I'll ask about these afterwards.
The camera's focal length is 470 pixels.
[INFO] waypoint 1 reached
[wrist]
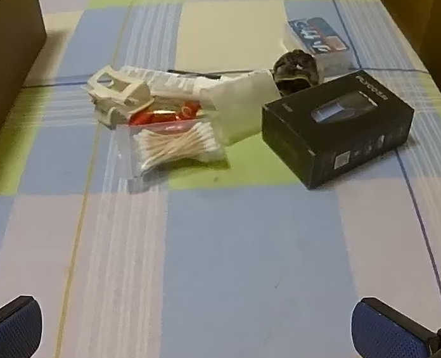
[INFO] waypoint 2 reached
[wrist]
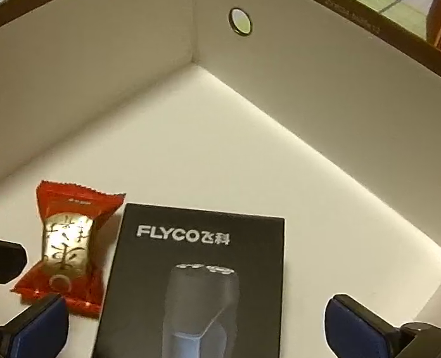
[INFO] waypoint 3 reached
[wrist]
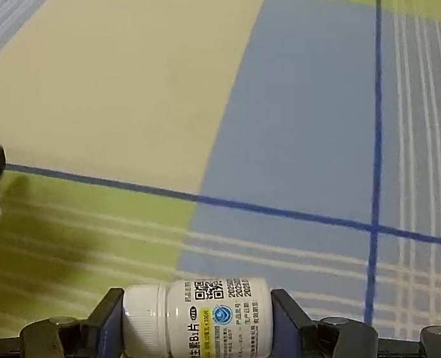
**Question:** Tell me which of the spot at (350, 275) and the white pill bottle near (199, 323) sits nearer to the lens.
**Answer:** The white pill bottle near (199, 323)

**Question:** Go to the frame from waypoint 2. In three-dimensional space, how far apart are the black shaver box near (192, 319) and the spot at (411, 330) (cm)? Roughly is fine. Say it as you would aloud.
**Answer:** Nine centimetres

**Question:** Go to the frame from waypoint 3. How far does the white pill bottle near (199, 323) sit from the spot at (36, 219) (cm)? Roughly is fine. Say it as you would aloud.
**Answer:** Ten centimetres

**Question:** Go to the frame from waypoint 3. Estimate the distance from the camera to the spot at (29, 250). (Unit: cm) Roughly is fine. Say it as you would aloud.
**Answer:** Seventeen centimetres

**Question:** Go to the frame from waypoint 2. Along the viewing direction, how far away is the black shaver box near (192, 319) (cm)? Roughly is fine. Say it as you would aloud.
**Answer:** Sixteen centimetres

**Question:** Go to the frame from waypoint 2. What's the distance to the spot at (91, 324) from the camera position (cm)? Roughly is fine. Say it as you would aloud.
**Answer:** Twenty centimetres

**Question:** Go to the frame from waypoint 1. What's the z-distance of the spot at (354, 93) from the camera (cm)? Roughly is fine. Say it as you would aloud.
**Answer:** Forty-two centimetres

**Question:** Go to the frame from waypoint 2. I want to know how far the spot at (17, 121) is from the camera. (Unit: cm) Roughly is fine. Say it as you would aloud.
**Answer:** Twenty-six centimetres

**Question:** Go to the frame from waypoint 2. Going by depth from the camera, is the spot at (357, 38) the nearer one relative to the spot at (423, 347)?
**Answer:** No

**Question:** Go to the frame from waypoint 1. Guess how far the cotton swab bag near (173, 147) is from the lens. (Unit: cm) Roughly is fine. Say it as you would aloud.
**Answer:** Forty-one centimetres

